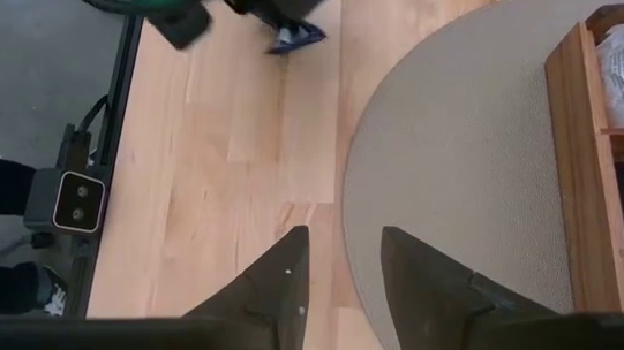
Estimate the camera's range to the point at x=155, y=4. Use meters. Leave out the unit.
0.23
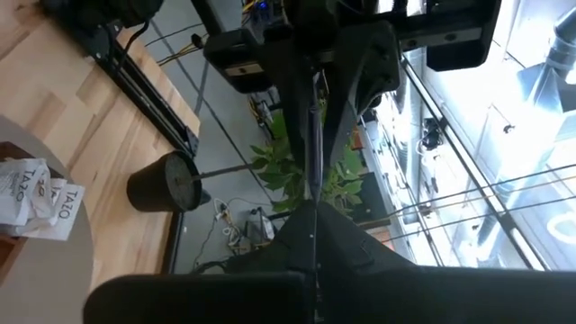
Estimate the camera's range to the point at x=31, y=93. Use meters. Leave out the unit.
0.41
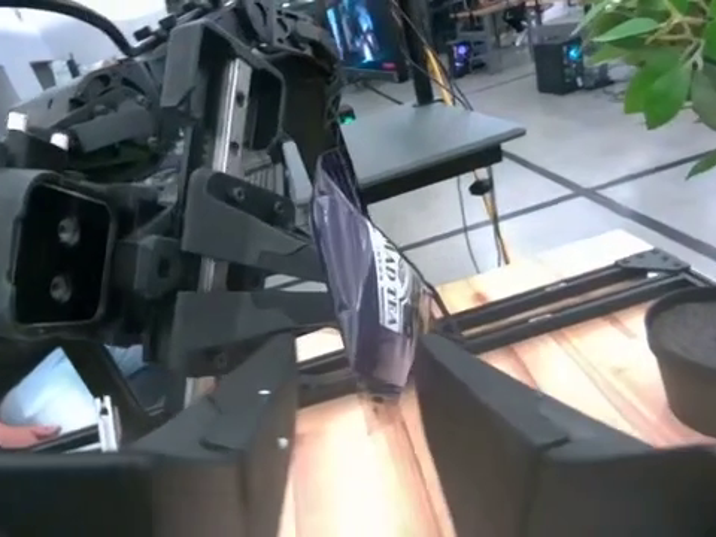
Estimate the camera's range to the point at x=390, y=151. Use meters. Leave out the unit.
1.05
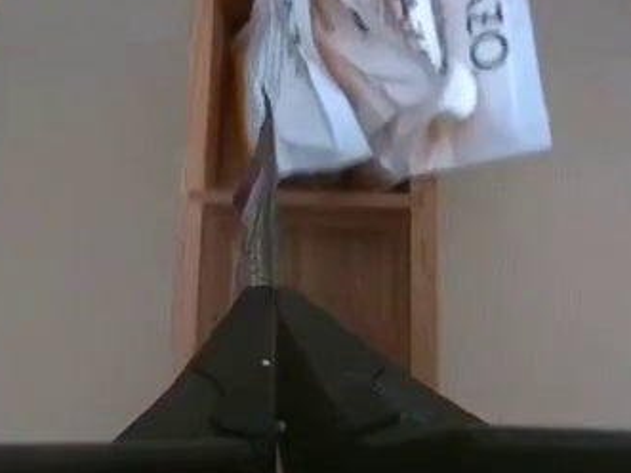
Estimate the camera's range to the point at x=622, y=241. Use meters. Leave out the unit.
0.24
